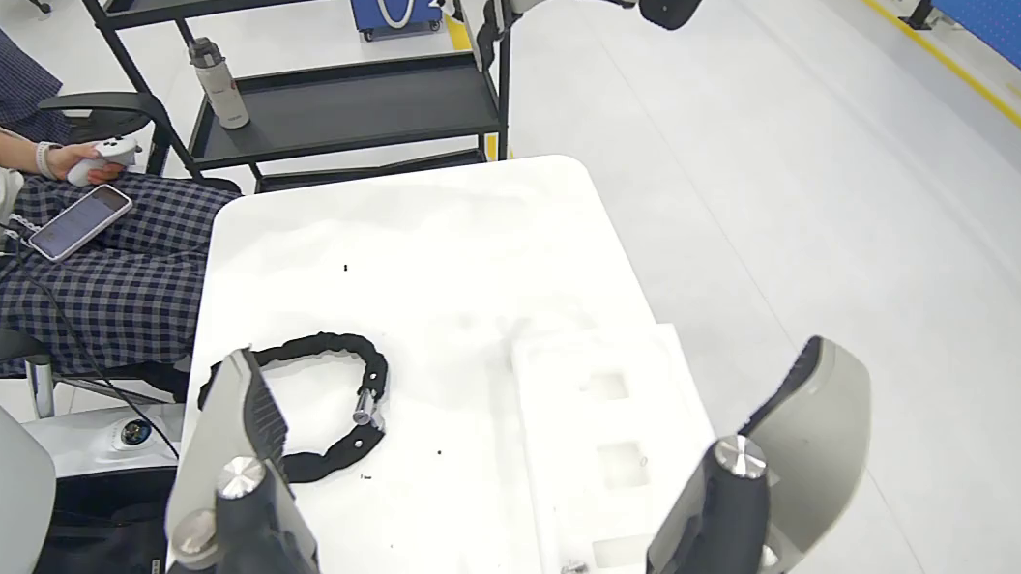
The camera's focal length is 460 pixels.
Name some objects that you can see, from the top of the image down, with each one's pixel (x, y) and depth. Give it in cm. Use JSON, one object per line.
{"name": "white water bottle", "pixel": [215, 77], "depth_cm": 105.4}
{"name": "smartphone", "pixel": [77, 224], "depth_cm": 71.9}

